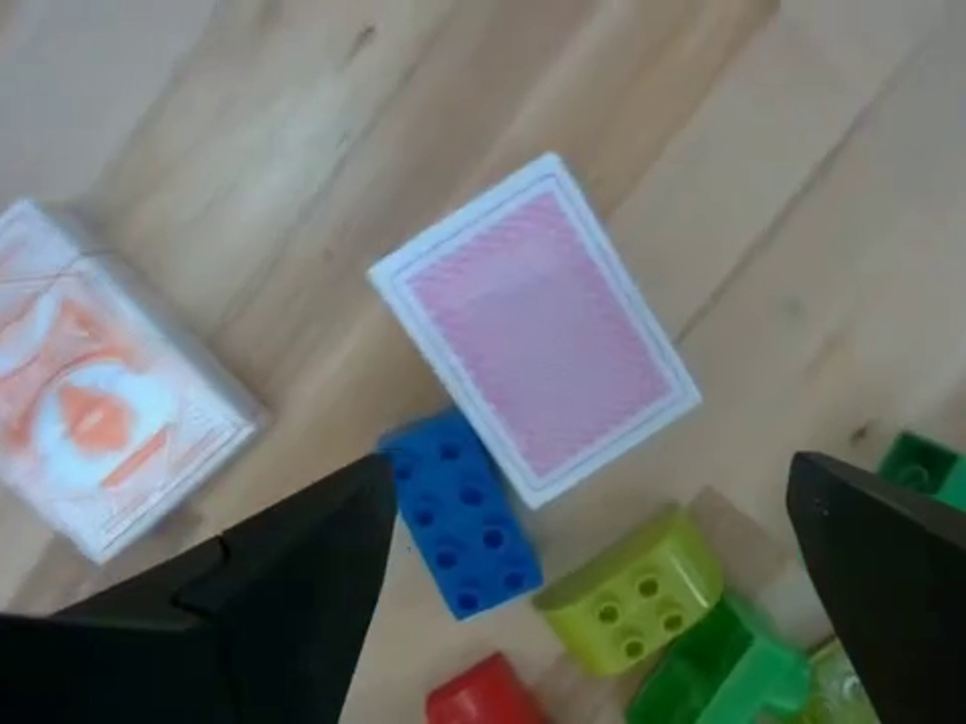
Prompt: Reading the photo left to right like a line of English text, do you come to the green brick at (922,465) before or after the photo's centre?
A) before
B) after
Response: B

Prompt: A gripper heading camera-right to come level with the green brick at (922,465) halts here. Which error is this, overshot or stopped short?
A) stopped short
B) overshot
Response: A

